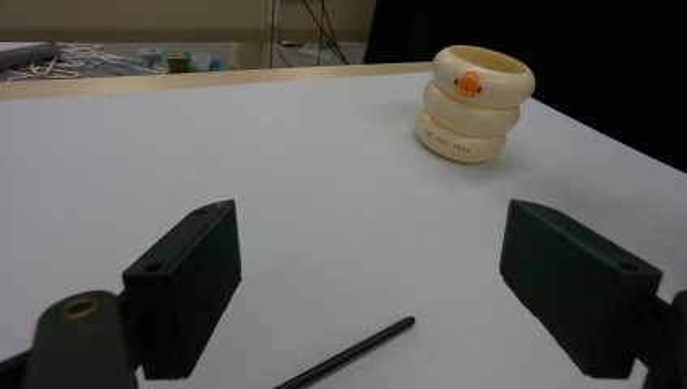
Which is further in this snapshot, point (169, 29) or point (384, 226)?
point (169, 29)

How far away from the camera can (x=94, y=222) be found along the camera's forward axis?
0.235 metres

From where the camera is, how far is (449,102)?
346mm

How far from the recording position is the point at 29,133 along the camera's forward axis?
11.65 inches

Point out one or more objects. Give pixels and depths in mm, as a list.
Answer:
- cream ringed pot (473,101): 331 mm

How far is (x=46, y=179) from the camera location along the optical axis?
0.258m

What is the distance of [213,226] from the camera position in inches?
3.26

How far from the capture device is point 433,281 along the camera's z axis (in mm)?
247

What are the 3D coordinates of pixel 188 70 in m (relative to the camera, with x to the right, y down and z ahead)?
(-0.861, -0.692, 1.946)

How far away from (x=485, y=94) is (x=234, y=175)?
238mm

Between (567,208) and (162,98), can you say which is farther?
(162,98)

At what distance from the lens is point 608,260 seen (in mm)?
68

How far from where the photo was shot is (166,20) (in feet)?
4.379

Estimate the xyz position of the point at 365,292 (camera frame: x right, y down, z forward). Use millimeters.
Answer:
(14, 64, 230)

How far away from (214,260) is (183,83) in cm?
44.5

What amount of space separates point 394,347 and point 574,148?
0.409 m

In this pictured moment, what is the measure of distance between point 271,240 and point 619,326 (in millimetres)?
211

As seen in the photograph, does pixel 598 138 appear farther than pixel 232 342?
Yes
